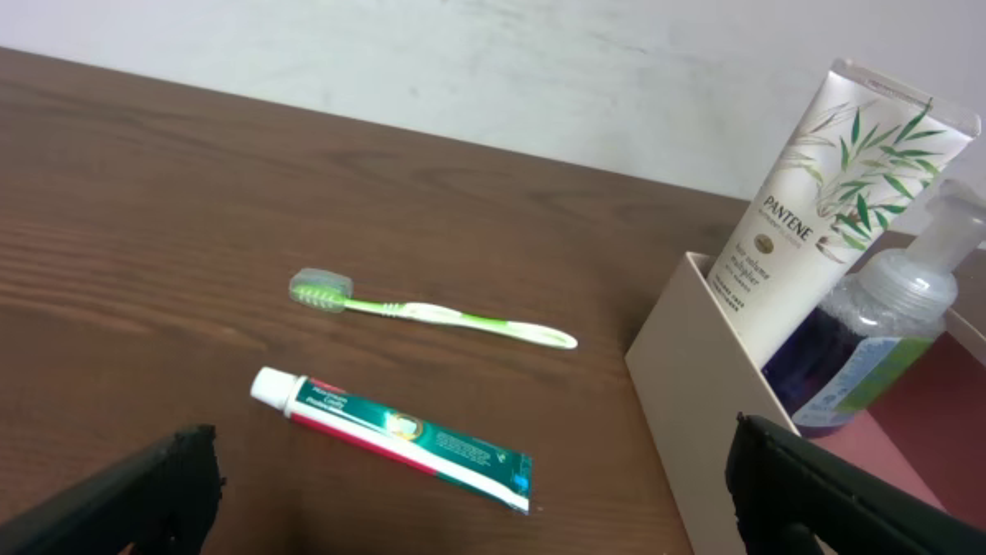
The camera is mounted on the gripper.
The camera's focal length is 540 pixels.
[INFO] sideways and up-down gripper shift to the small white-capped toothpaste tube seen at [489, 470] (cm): 1.3 to the right, 13.3 down
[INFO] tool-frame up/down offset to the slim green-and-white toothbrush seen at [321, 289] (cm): 9.1 down
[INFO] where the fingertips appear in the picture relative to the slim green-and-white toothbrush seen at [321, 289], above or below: below
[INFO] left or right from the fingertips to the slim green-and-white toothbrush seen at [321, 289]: left
